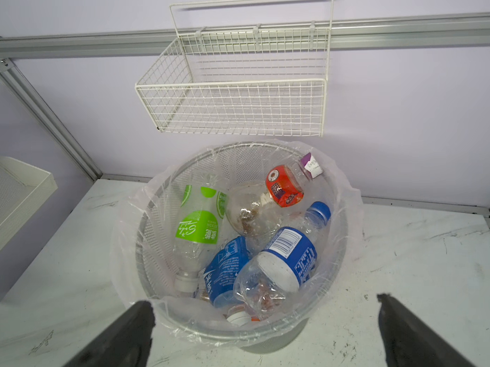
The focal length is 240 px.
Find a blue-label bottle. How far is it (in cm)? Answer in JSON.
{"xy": [288, 256], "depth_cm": 25.4}
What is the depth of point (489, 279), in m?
0.48
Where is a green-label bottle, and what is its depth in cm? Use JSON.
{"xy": [199, 227], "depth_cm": 32.9}
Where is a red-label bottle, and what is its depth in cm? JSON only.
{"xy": [283, 188], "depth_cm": 31.2}
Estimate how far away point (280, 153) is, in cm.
37.3
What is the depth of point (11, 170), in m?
0.54
